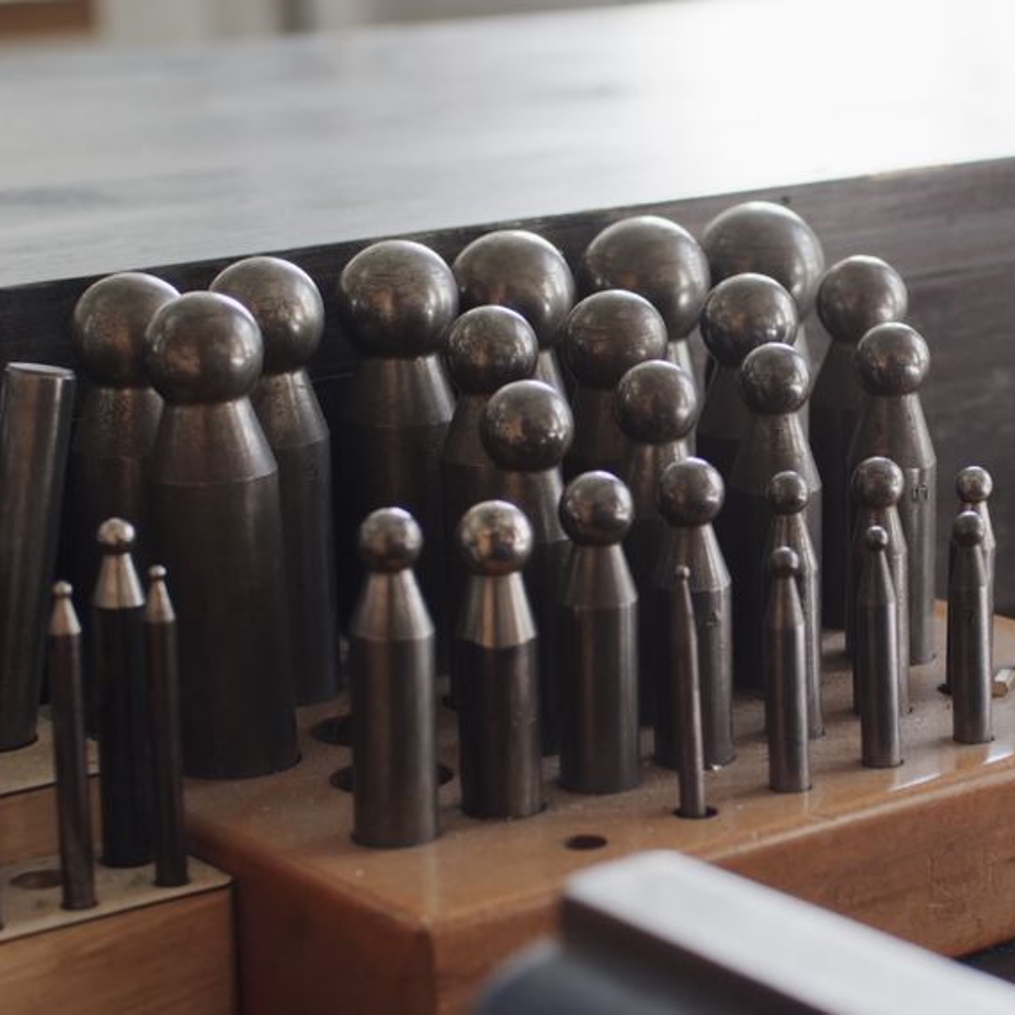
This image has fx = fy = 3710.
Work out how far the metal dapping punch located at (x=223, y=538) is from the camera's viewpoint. about 62.4 cm
